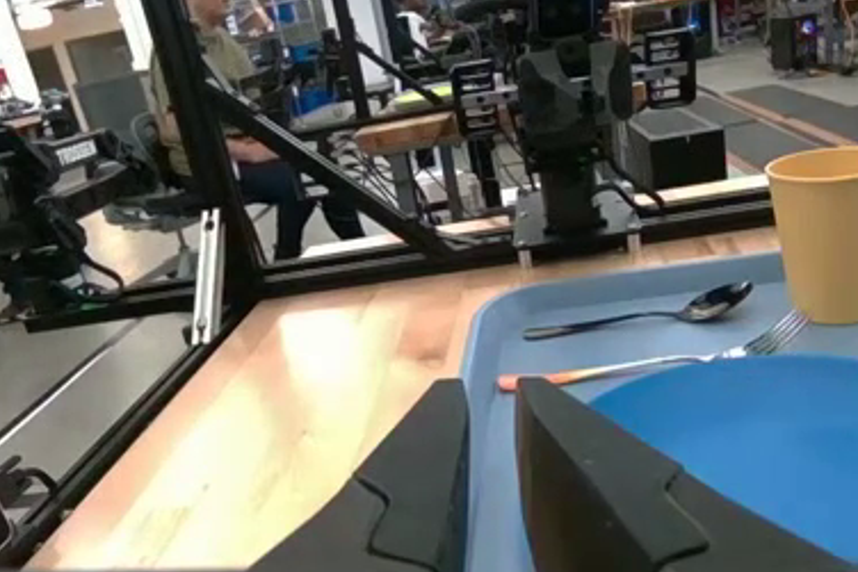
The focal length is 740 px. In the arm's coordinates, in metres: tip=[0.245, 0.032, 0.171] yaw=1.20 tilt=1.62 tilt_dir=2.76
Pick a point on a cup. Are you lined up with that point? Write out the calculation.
Cup: pixel (834, 229)
Spot straight below the gripper: below the image
Offset right in the image ≈ 0.231 m
Offset up in the image ≈ 0.367 m
Image right, in the arm's axes = (cos(yaw), sin(yaw)) = (cos(1.20), sin(1.20)) = (0.362, 0.932)
Image up, in the arm's axes = (-sin(yaw), cos(yaw)) = (-0.932, 0.362)
Move = offset right · image right + offset up · image up = 0.231 · (0.362, 0.932) + 0.367 · (-0.932, 0.362) = (-0.258, 0.348) m
Target = tip + move = (0.245, 0.032) + (-0.258, 0.348) = (-0.013, 0.380) m
Distance to move = √((-0.258)² + 0.348²) = 0.433 m
Lined up (within 0.02 m)? 0.433 ≥ 0.02, so no
